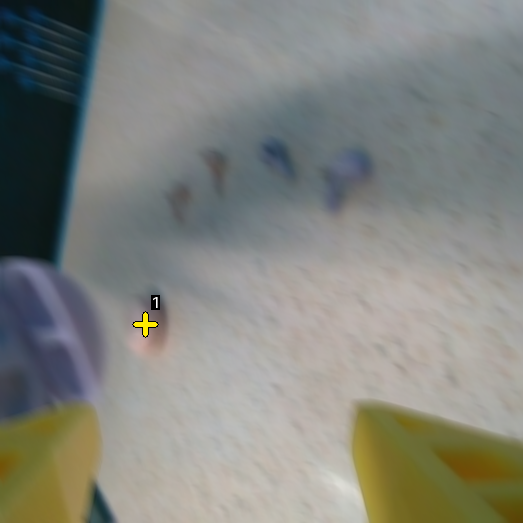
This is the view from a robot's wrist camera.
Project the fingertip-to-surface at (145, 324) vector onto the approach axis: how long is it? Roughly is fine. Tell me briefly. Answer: The surface at (145, 324): 23 cm.
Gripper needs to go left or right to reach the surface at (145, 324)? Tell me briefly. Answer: That's left.
